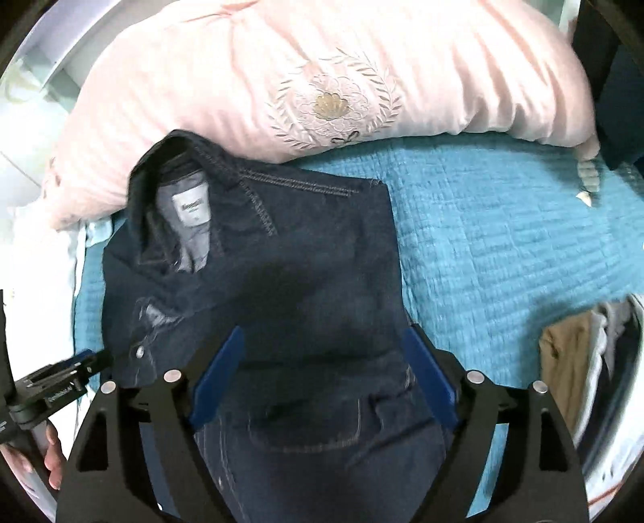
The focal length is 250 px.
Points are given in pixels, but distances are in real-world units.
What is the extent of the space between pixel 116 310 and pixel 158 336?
0.113 m

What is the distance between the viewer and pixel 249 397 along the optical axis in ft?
0.711

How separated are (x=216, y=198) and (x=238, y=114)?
0.102 meters

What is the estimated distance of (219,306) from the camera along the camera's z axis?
248mm

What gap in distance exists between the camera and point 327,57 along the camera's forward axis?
0.170 meters

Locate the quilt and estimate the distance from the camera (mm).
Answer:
(503, 241), 214 mm

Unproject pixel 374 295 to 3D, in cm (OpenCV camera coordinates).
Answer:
(4.8, 2.9, 22.1)

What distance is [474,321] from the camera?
0.203m

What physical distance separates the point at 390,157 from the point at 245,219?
7.07 inches

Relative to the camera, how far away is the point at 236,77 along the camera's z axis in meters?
0.182

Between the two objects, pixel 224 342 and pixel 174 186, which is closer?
pixel 224 342

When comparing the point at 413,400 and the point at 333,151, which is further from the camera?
the point at 333,151

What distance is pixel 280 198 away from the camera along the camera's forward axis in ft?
0.851

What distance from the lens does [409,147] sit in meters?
0.259

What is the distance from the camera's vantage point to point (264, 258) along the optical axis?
252 millimetres

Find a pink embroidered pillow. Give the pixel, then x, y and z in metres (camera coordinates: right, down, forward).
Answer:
(329,80), at (0.007, -0.173, 0.188)

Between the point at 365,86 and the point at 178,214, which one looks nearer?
the point at 365,86

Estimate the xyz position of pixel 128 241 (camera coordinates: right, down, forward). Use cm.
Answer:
(-30.7, -3.4, 30.3)

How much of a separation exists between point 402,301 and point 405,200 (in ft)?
0.345
